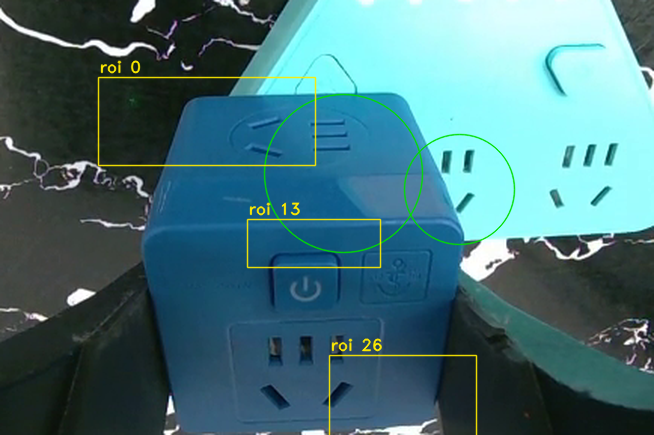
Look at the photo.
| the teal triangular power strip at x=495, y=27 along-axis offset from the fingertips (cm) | 4.6 |
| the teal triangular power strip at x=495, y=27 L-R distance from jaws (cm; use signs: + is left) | -4.7 |
